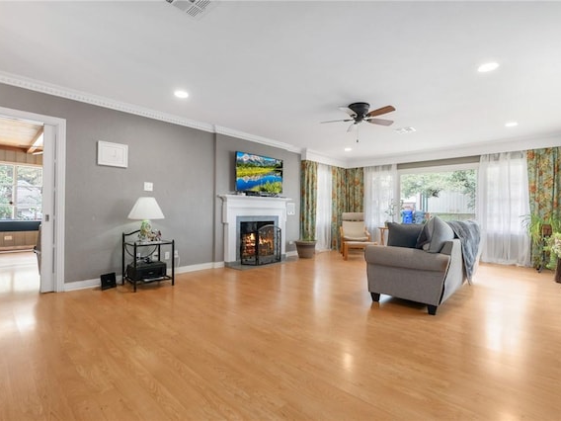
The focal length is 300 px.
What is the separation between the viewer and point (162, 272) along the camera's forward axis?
13.4ft

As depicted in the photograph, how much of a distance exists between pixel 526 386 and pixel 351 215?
573cm

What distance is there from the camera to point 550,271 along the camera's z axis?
5347 millimetres

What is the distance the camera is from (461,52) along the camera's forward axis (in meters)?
2.71

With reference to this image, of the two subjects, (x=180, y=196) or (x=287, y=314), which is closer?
(x=287, y=314)

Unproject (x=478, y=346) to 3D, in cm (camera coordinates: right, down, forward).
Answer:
(156, 107, 237)

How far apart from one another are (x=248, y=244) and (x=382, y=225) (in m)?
3.88

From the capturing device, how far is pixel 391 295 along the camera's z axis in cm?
338

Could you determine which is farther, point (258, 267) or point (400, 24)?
point (258, 267)

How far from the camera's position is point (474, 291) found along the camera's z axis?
402 cm

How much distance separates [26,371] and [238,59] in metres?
2.94

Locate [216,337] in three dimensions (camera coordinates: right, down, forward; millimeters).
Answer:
(-521, 1039, 2463)

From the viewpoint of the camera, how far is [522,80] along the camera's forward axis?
326cm

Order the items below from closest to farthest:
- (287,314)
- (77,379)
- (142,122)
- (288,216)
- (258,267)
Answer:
(77,379), (287,314), (142,122), (258,267), (288,216)

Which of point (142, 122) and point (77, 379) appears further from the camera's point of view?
point (142, 122)

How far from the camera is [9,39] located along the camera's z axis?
2617 mm

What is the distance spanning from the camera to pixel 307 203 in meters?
7.22

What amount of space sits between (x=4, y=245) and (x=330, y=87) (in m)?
8.31

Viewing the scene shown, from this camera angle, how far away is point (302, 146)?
6.83 metres

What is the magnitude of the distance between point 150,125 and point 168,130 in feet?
0.92

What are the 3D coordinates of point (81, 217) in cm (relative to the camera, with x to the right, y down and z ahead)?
(-254, 9, 384)

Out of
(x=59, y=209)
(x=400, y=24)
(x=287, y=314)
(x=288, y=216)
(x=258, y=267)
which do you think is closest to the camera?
(x=400, y=24)

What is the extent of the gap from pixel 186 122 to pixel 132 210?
1737 mm
